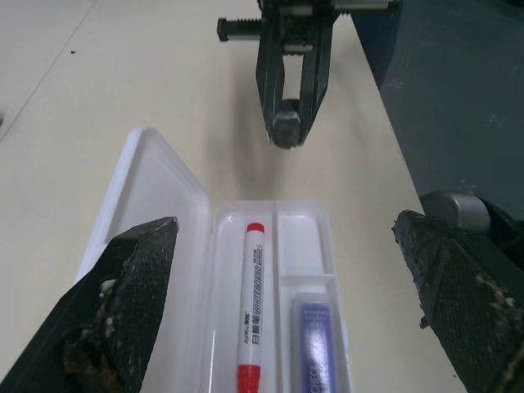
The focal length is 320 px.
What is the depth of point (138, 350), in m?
0.07
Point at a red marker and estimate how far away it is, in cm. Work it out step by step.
Position in the image: (250, 308)
Opposite edges: (240, 307), (262, 308)
Size in the image = sqrt((262 - 240)**2 + (308 - 307)**2) = 22 px
Actual size ~ 1.3 cm
Distance from the camera = focal length * actual size / size in the image = 320 * 1.3 / 22 = 18.9 cm
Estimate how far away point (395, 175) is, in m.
0.27
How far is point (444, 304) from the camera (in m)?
0.08
